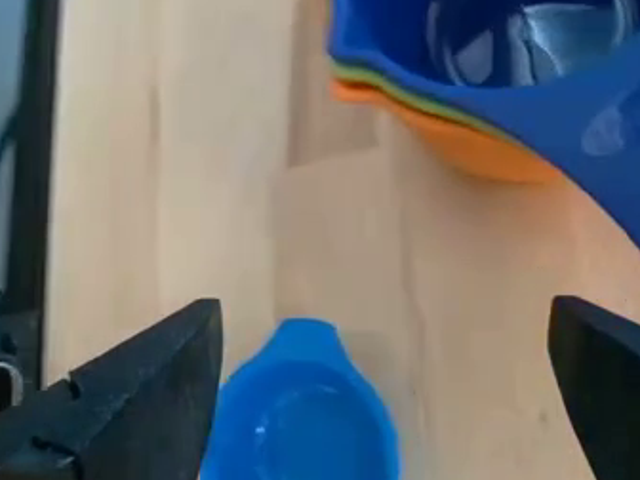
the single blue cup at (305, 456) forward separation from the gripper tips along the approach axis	1.4 inches
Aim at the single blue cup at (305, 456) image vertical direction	down
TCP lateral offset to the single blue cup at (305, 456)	left by 0.7 inches
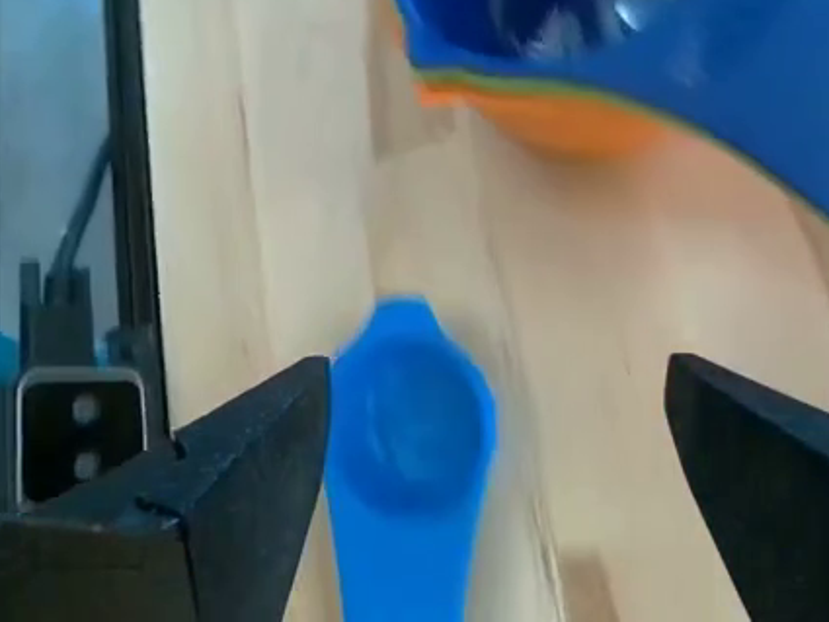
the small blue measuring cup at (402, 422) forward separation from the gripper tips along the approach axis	2.4 inches
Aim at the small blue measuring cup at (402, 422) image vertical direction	down
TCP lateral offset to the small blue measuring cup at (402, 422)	left by 0.9 inches
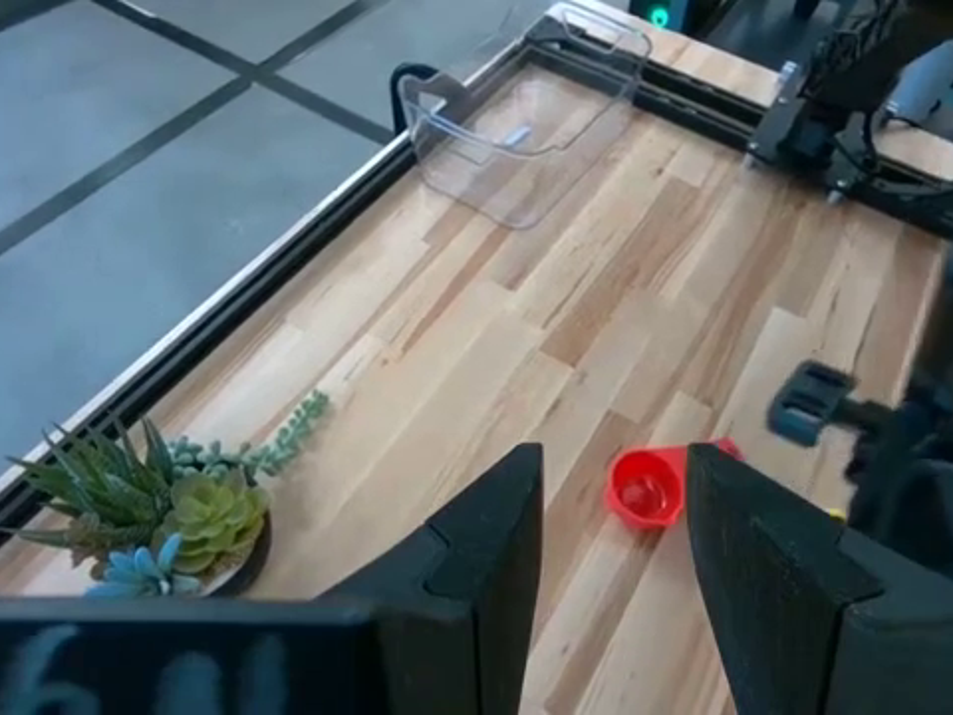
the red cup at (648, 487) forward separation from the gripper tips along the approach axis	13.8 inches
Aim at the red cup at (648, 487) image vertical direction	down
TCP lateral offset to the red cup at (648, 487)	right by 2.2 inches
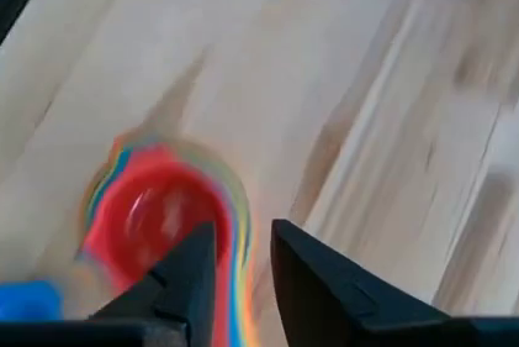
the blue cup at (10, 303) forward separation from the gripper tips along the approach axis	3.5 inches
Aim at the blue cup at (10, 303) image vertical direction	down
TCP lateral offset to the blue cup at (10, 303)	left by 4.9 inches
